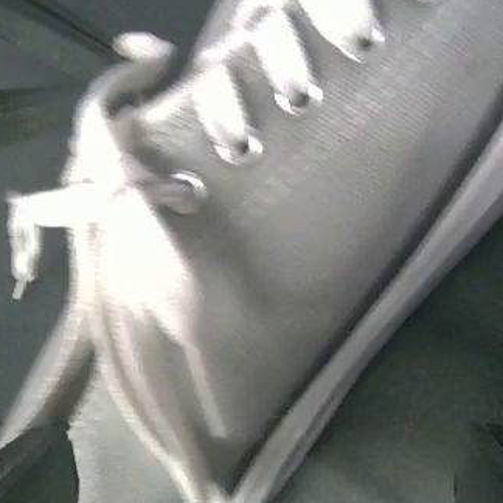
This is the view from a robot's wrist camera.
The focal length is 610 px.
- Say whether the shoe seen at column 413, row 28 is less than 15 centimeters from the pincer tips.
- Yes
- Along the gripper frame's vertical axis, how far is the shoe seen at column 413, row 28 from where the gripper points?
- 5.8 centimeters up
